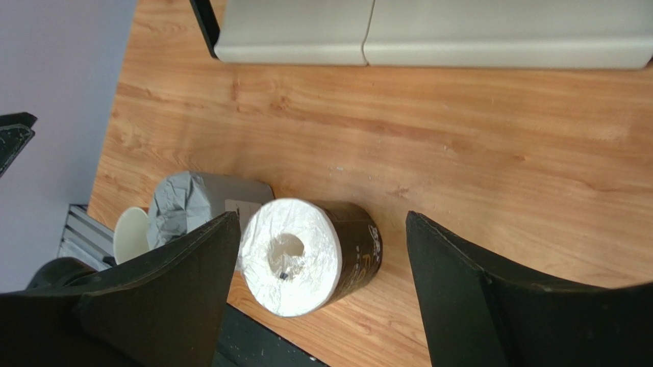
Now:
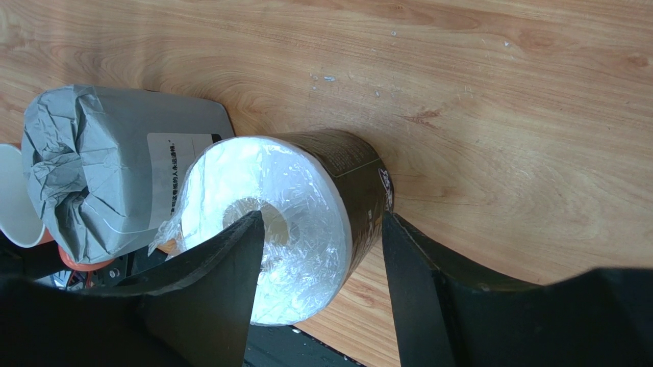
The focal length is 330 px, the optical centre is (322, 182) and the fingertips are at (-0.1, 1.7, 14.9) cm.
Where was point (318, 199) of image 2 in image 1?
[323, 234]
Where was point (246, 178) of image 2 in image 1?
[282, 222]
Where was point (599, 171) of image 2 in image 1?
[509, 225]
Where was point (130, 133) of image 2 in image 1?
[216, 199]
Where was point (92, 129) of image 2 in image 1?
[196, 195]
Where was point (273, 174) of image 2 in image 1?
[298, 220]
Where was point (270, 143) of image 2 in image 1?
[297, 202]
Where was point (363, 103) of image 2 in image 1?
[361, 184]
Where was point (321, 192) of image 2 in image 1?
[325, 230]
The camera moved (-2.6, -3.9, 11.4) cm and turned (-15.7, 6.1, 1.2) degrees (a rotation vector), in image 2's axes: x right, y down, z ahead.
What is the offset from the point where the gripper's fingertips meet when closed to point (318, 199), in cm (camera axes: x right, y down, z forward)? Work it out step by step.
In image 1: (323, 234)
Lens distortion: small
Without the rotation = (323, 234) rotated by (15.7, -6.1, -1.2) degrees = (288, 143)
Shift in y = 143 - 199 = -56 px
Pixels from centre = 143 - 182 = -39 px
Depth = (focal length · move down - pixels from centre · move ahead) / shift = (330 · (-3.9) - (-39) · 11.4) / (-56) = (-1287 - (-444.6)) / (-56) = -842.4 / (-56) = 15.0 cm
Right of the camera = (x - centre x) · depth / focal length = (318 - 322) · 15.0 / 330 = -0.2 cm
Down from the camera = (y - centre y) · depth / focal length = (199 - 182) · 15.0 / 330 = 0.8 cm
From the fingertips = (right, down, depth) - fingertips = (-0.2, 0.8, 15.0) - (-0.1, 1.7, 14.9) = (-0.1, -0.9, 0.1) cm
Would closing now pinch that exact spot? maybe
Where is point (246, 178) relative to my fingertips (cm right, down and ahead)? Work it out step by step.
In image 1: (282, 222)
Lens distortion: small
Without the rotation = (282, 222) rotated by (15.7, -6.1, -1.2) degrees = (245, 132)
Shift in y = 132 - 178 = -46 px
Pixels from centre = 132 - 182 = -50 px
Depth = (focal length · move down - pixels from centre · move ahead) / shift = (330 · (-3.9) - (-50) · 11.4) / (-46) = (-1287 - (-570)) / (-46) = -717 / (-46) = 15.6 cm
Right of the camera = (x - centre x) · depth / focal length = (246 - 322) · 15.6 / 330 = -3.6 cm
Down from the camera = (y - centre y) · depth / focal length = (178 - 182) · 15.6 / 330 = -0.2 cm
From the fingertips = (right, down, depth) - fingertips = (-3.6, -0.2, 15.6) - (-0.1, 1.7, 14.9) = (-3.5, -1.9, 0.7) cm
Would closing now pinch that exact spot? no
